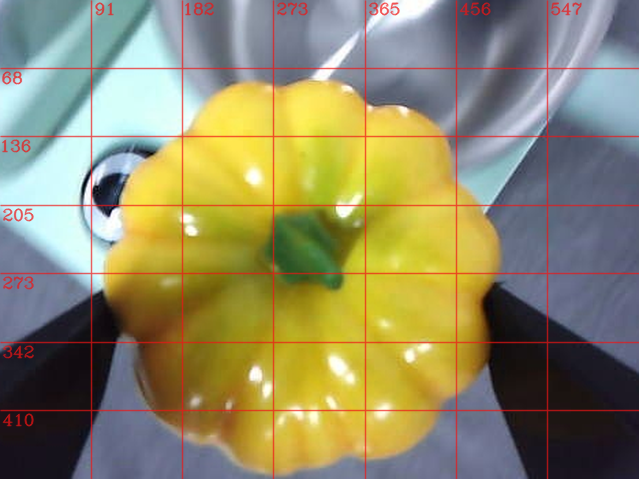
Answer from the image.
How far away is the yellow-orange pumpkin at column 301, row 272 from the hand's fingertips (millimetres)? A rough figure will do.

Roughly 24 mm.

